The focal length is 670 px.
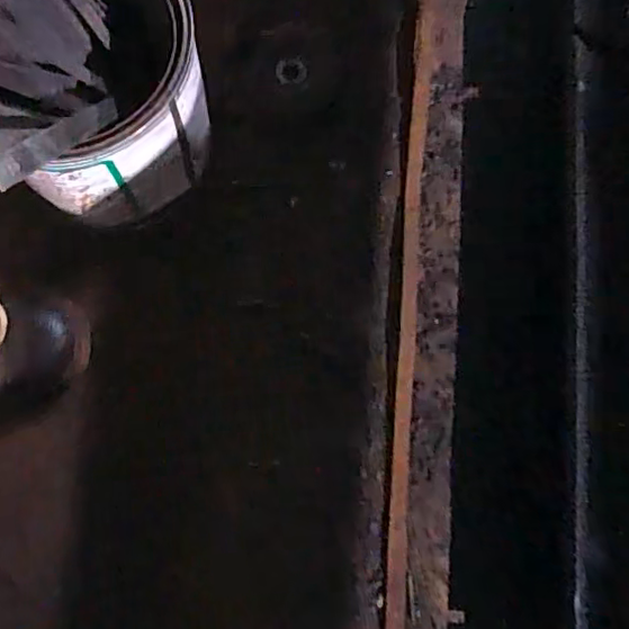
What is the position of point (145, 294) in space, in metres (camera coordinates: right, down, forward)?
(-0.149, -0.019, 0.573)

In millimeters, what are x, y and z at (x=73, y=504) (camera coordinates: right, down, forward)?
(-209, 162, 575)

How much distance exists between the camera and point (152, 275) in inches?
22.60

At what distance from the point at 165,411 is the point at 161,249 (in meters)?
0.143

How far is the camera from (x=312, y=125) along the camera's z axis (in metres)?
0.603

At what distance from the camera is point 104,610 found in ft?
1.872

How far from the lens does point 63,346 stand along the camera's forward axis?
52.4 cm

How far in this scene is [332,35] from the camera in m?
0.613

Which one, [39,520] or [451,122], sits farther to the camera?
[451,122]

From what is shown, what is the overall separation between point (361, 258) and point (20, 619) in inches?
16.38

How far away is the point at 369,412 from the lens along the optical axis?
0.602 m

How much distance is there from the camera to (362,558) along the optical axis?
0.592 metres

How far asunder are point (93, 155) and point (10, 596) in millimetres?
387

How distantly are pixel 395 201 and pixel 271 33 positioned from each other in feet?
0.647

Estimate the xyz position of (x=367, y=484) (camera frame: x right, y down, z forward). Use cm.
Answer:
(4.1, 14.1, 59.9)

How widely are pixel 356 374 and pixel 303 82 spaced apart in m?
0.269

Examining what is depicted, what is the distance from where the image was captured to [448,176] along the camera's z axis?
0.625 metres

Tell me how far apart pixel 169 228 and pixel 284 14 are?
23.5 cm

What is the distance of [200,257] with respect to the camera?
58.6 centimetres
